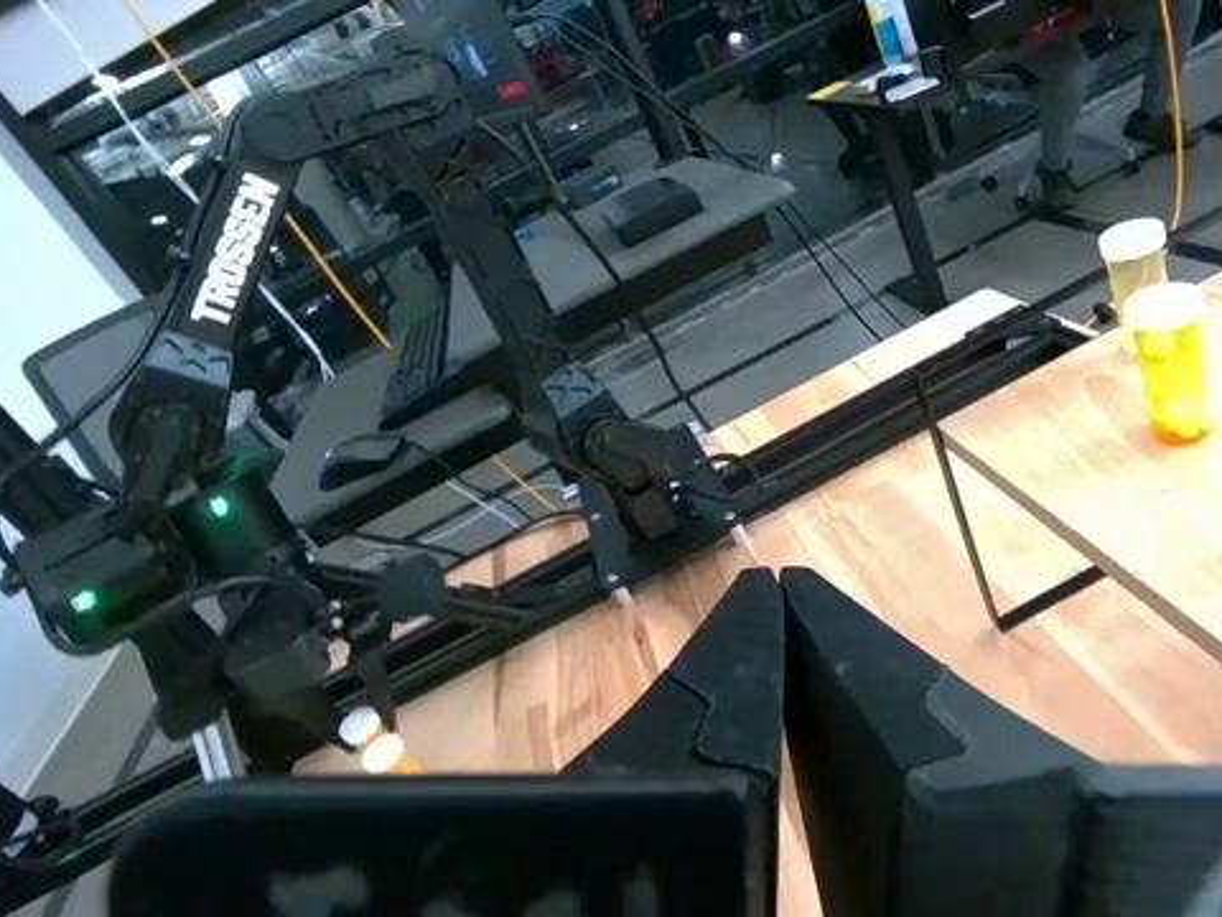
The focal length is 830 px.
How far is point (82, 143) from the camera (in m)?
3.020
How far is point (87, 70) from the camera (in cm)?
292.6
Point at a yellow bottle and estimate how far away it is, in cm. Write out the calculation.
Pixel: (1169, 304)
Edges: (1165, 283), (1175, 443)
Size in the image = √((1175 - 1165)² + (443 - 283)²) = 160 px
Actual size ≈ 6.4 cm
Depth = focal length × actual size / size in the image = 830 × 6.4 / 160 = 33.2 cm
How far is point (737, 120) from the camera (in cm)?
352.8
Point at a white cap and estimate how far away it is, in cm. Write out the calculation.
Pixel: (1136, 238)
Edges: (1100, 250), (1165, 229)
Size in the image = √((1165 - 1100)² + (250 - 229)²) = 68 px
Actual size ≈ 3.0 cm
Depth = focal length × actual size / size in the image = 830 × 3.0 / 68 = 36.6 cm
